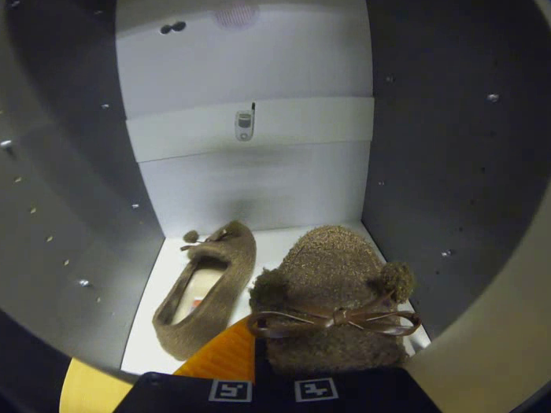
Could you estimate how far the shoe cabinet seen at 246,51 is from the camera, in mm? roughly 253 millimetres
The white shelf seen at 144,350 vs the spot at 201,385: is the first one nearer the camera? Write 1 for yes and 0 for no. 0
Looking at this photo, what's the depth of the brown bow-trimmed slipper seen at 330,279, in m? roughly 0.124 metres
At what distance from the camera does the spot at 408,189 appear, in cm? roughly 25.0 centimetres
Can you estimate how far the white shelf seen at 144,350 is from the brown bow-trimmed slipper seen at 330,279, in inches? roughly 9.3 inches
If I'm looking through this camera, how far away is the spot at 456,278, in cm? roughly 17.0 centimetres
